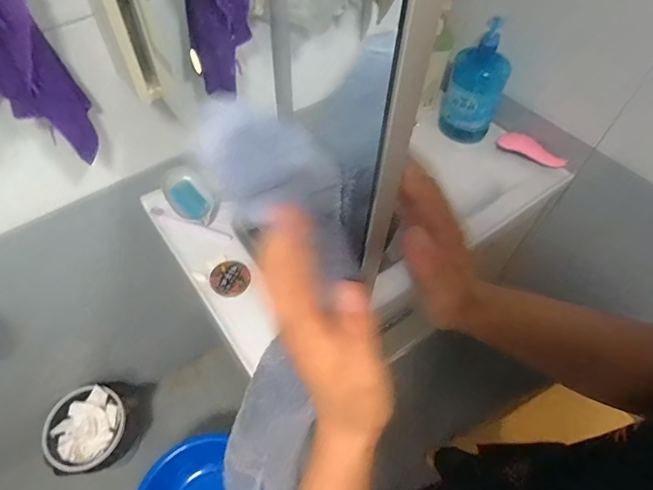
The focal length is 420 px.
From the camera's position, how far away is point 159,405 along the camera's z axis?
1.361 meters

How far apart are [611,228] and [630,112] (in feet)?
0.786

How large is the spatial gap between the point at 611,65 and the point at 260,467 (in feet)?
2.837

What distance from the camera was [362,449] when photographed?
0.258 meters

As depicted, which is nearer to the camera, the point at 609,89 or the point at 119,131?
the point at 119,131

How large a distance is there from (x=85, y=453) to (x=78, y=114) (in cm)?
90.0

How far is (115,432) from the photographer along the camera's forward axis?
1097 millimetres

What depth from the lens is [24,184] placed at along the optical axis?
2.258ft

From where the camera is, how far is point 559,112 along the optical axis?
35.73 inches

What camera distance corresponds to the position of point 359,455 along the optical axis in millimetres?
259

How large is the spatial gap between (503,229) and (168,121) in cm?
77.7

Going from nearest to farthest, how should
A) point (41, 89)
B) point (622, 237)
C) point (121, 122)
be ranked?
point (41, 89)
point (121, 122)
point (622, 237)

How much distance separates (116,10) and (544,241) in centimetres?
93.9

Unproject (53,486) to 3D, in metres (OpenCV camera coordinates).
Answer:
(-0.791, 0.698, 1.158)

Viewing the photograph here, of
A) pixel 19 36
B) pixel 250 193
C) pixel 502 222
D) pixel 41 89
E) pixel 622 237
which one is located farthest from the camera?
pixel 502 222

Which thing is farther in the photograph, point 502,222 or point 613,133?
point 502,222

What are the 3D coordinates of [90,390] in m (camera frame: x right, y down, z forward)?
(-0.660, 0.406, 1.129)

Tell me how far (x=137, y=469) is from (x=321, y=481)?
4.384 feet

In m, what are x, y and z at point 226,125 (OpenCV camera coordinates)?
(-0.050, -0.059, 0.206)

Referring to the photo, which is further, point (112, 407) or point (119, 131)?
point (112, 407)

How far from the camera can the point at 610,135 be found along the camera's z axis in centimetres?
85.5

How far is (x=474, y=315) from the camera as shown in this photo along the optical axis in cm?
30.6

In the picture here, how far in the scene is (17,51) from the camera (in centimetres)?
50.8
